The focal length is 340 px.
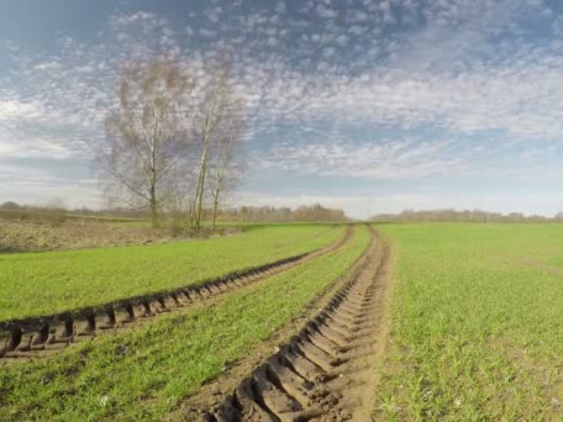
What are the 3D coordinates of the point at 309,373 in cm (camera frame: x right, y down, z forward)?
(41, 251, 538)

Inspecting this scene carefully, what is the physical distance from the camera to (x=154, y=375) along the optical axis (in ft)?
15.2

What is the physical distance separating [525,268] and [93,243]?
94.6ft

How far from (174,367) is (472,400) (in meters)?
4.13

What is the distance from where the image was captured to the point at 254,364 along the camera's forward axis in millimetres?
5251

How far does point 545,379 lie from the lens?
5783 millimetres

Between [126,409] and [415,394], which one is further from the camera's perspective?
[415,394]

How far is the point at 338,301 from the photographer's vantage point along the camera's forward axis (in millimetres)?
10079

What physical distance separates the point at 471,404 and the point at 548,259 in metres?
26.4

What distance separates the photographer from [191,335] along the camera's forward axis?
21.2ft

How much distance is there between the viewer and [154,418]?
3687 mm

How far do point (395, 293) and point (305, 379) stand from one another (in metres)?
7.48

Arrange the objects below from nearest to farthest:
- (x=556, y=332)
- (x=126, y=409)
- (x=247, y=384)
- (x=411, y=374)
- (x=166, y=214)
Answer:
(x=126, y=409)
(x=247, y=384)
(x=411, y=374)
(x=556, y=332)
(x=166, y=214)

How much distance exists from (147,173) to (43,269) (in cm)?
2162

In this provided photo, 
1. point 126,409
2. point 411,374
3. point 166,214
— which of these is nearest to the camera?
point 126,409

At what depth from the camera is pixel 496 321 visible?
888 centimetres

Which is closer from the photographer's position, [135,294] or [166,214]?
[135,294]

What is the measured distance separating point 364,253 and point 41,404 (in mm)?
21914

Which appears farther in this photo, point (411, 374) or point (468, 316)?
point (468, 316)

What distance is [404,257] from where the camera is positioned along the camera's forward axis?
78.1 feet

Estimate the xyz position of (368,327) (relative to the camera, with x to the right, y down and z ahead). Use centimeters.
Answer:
(193, 264, 799)

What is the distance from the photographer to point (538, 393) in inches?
209

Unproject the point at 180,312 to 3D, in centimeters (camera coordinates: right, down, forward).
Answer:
(-237, 239, 790)
